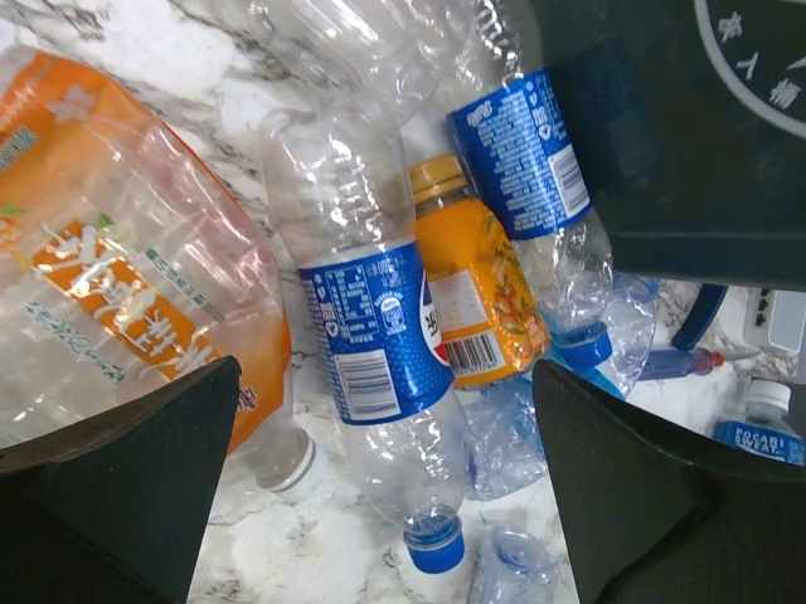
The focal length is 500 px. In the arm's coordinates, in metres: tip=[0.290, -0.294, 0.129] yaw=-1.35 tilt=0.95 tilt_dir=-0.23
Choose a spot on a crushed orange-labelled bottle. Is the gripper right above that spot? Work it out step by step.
Crushed orange-labelled bottle: pixel (491, 321)
Where the gripper would land: (275, 337)
Offset right in the picture ≈ 0.085 m
Offset up in the picture ≈ 0.009 m
Picture right, in the arm's axes = (cos(yaw), sin(yaw)) = (cos(-1.35), sin(-1.35)) = (0.219, -0.976)
Picture up, in the arm's axes = (-sin(yaw), cos(yaw)) = (0.976, 0.219)
Move = offset right · picture right + offset up · picture up = 0.085 · (0.219, -0.976) + 0.009 · (0.976, 0.219) = (0.027, -0.081) m
Goal = tip + move = (0.290, -0.294) + (0.027, -0.081) = (0.317, -0.375) m
Length of the move = √(0.027² + (-0.081)²) = 0.085 m
Lined up (within 0.02 m)? 0.085 ≥ 0.02, so no
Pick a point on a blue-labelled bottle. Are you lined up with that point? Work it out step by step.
Blue-labelled bottle: pixel (334, 166)
Where the gripper would land: (275, 337)
Offset right in the picture ≈ 0.009 m
Offset up in the picture ≈ 0.074 m
Picture right, in the arm's axes = (cos(yaw), sin(yaw)) = (cos(-1.35), sin(-1.35)) = (0.219, -0.976)
Picture up, in the arm's axes = (-sin(yaw), cos(yaw)) = (0.976, 0.219)
Move = offset right · picture right + offset up · picture up = 0.009 · (0.219, -0.976) + 0.074 · (0.976, 0.219) = (0.074, 0.007) m
Goal = tip + move = (0.290, -0.294) + (0.074, 0.007) = (0.364, -0.287) m
Length of the move = √(0.074² + 0.007²) = 0.074 m
Lined up (within 0.02 m)? 0.074 ≥ 0.02, so no
